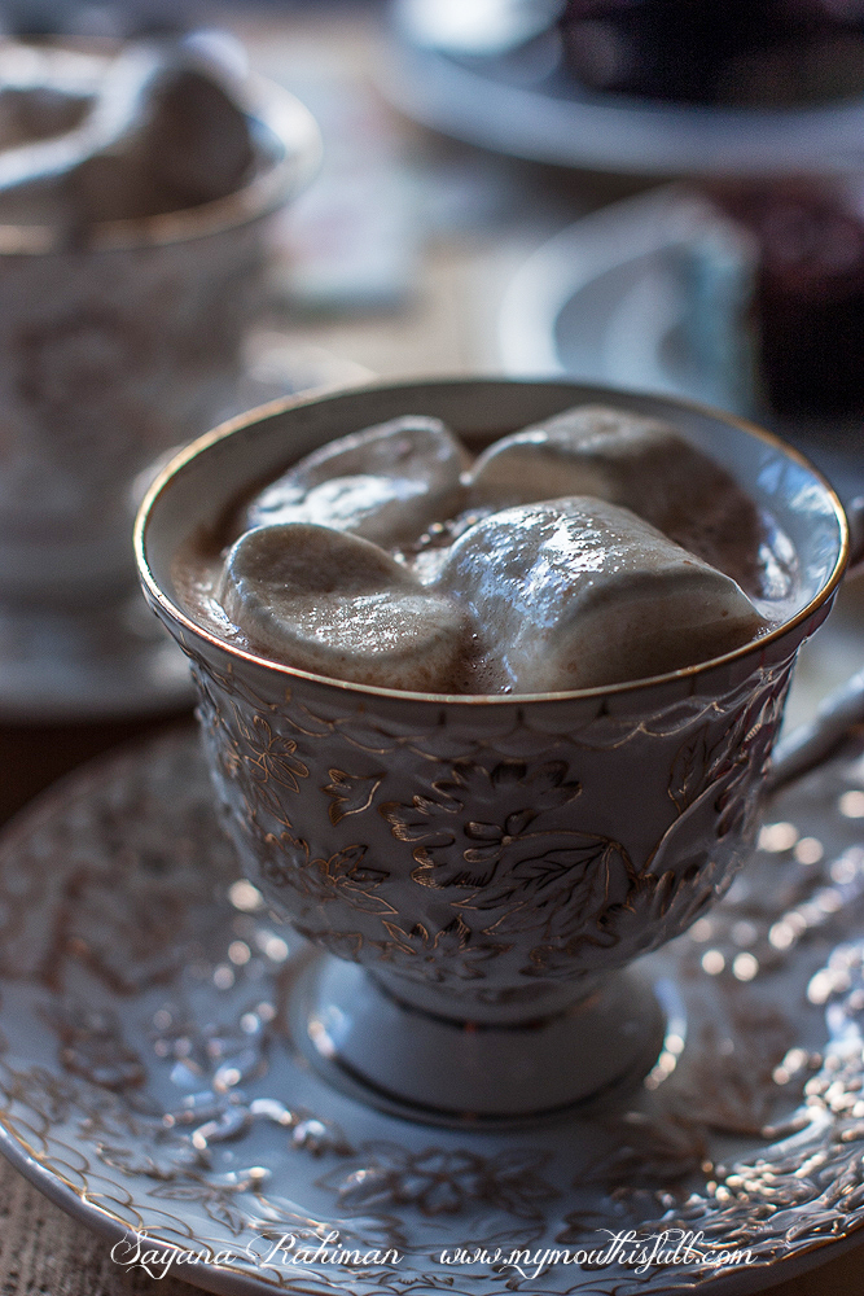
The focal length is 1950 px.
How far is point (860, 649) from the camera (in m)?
0.332
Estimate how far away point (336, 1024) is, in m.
0.259
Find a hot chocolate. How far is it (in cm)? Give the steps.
Pixel: (495, 561)
Edge pixels: (179, 567), (785, 551)
Size in pixels = sqrt((785 - 179)^2 + (567 - 551)^2) = 606 px
True size: about 7.0 cm
Distance from the camera = focal length * true size / size in pixels = 1950 * 7.0 / 606 = 22.5 cm
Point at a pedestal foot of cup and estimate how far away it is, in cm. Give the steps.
Pixel: (470, 1049)
Edge pixels: (294, 1038), (654, 1056)
Size in pixels = sqrt((654 - 294)^2 + (1056 - 1038)^2) = 360 px
True size: about 4.7 cm
Distance from the camera = focal length * true size / size in pixels = 1950 * 4.7 / 360 = 25.5 cm
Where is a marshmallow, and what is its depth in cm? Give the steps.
Pixel: (591, 598)
Edge pixels: (443, 572), (764, 626)
Size in pixels = sqrt((764 - 443)^2 + (626 - 572)^2) = 326 px
True size: about 3.6 cm
Distance from the camera = focal length * true size / size in pixels = 1950 * 3.6 / 326 = 21.5 cm
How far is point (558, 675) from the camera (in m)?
0.211
